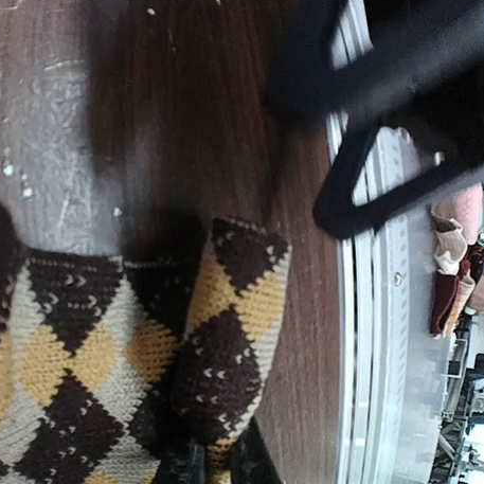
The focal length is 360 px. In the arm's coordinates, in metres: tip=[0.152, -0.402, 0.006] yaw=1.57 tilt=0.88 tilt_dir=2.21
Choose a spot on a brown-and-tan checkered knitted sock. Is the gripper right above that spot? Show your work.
Brown-and-tan checkered knitted sock: at (23, 364)
Going straight down, the gripper lands at: (197, 416)
Offset right in the picture ≈ -0.052 m
Offset up in the picture ≈ 0.028 m
Picture right, in the arm's axes = (cos(yaw), sin(yaw)) = (cos(1.57), sin(1.57)) = (0.001, 1.000)
Picture up, in the arm's axes = (-sin(yaw), cos(yaw)) = (-1.000, 0.001)
Move = offset right * picture right + offset up * picture up = -0.052 * (0.001, 1.000) + 0.028 * (-1.000, 0.001) = (-0.028, -0.052) m
Target = tip + move = (0.152, -0.402) + (-0.028, -0.052) = (0.124, -0.454) m
Distance to move = sqrt((-0.028)^2 + (-0.052)^2) = 0.059 m
Lined up (within 0.02 m)? 0.059 >= 0.02, so no
